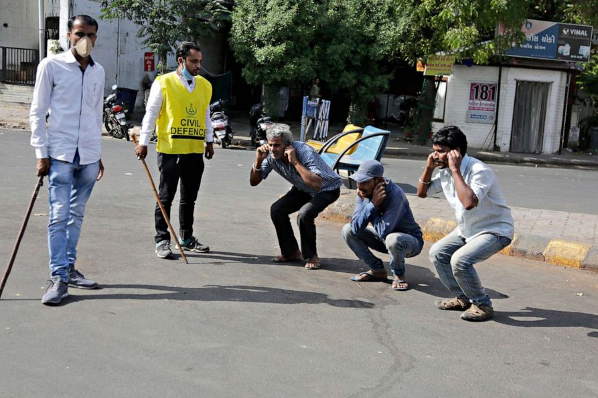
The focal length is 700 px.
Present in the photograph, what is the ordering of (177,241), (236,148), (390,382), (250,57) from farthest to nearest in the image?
(250,57), (236,148), (177,241), (390,382)

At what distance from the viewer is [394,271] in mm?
6103

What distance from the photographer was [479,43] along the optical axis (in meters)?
21.1

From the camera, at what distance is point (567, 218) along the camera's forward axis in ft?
30.6

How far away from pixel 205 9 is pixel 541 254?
52.0 ft

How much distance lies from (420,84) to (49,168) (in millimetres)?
23822

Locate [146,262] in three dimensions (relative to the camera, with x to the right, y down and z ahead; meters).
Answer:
(-1.35, 0.56, 6.24)

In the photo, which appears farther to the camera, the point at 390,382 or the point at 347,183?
the point at 347,183

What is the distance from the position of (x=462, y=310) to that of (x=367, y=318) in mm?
887

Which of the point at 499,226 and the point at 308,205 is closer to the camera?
the point at 499,226

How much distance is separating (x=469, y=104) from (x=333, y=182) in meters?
17.9

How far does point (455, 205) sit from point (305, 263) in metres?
1.97

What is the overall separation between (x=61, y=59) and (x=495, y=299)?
3982 millimetres

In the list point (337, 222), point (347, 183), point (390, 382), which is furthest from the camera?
point (347, 183)

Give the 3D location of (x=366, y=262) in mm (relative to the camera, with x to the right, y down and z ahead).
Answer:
(602, 566, 6253)

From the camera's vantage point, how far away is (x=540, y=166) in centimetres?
2107

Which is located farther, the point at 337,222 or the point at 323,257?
the point at 337,222

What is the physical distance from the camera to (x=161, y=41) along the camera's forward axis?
2049 cm

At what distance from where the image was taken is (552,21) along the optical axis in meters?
22.7

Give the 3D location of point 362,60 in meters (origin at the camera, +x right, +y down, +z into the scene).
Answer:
(2.02, -4.41, 22.34)

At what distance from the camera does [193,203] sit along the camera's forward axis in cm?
689

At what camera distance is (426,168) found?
5440mm

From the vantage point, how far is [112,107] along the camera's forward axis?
1829 centimetres
